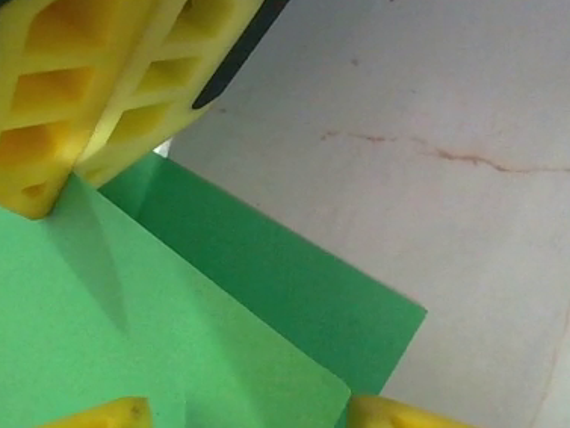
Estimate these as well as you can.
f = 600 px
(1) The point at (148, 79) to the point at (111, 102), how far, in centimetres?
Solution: They're about 0.7 cm apart.
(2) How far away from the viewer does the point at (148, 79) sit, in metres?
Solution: Approximately 0.087 m.
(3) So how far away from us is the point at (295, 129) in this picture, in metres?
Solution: Close to 0.130 m.
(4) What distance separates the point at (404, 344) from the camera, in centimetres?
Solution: The point at (404, 344) sits about 12.0 cm away.
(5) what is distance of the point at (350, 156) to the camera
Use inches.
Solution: Around 5.0 in.
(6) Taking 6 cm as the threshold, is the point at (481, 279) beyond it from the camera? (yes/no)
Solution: yes
